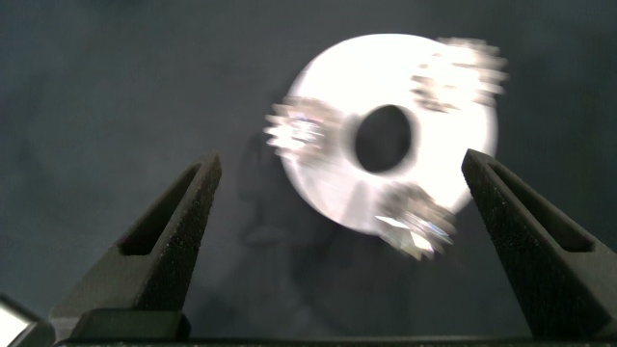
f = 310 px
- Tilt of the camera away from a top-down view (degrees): 14
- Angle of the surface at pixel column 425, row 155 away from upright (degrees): 85
